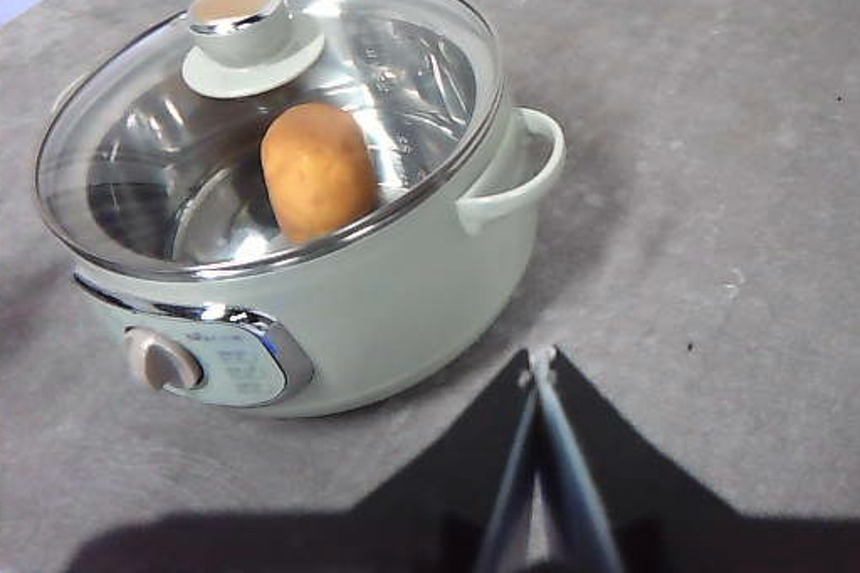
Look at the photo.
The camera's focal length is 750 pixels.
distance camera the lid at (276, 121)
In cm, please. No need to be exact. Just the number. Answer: 43
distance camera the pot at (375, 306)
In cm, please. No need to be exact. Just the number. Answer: 35
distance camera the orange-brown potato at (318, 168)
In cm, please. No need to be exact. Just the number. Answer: 41
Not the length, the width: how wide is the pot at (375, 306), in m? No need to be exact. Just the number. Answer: 0.22
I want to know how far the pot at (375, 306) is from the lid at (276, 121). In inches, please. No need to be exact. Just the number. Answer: 6
